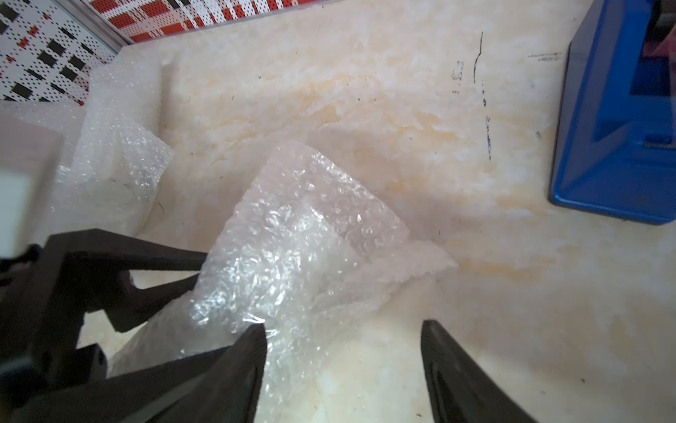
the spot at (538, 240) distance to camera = 169 mm
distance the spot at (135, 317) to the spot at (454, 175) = 254 mm
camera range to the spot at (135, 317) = 152 mm
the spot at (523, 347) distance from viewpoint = 151 mm
